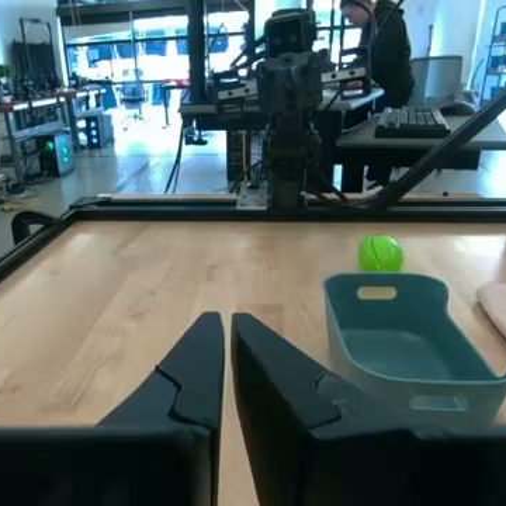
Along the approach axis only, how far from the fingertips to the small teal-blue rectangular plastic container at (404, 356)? About 24.5 centimeters along the axis.
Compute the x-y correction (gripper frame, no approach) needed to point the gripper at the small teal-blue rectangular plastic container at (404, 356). It's 17.7 centimeters right and 15.8 centimeters down in the gripper's frame.
